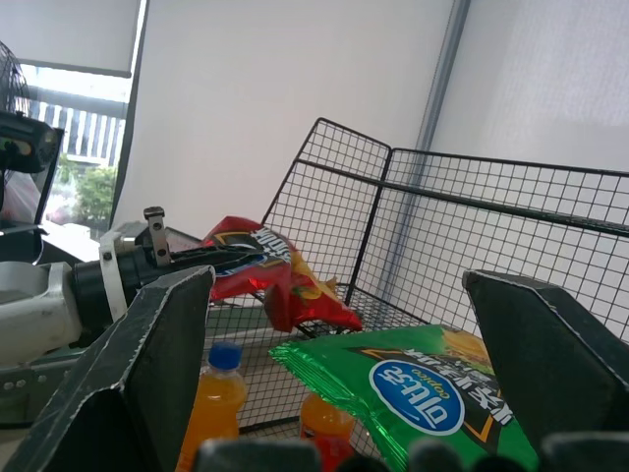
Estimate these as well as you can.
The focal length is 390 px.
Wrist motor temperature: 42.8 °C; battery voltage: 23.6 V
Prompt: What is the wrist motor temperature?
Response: 42.8 °C

Prompt: What's the distance from my viewpoint to the surface at [130, 265]? Give it in cm. Tell me briefly.
Response: Approximately 27 cm.

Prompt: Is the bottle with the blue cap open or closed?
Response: Closed

Prompt: Kindly provide the distance between the surface at [577, 415] and the green bag seen at [413, 388]. Give it in cm. Tell me briefly.
Response: That's roughly 15 cm.

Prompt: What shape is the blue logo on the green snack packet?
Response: An oval

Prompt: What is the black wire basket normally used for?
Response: It is used for holding or displaying items.

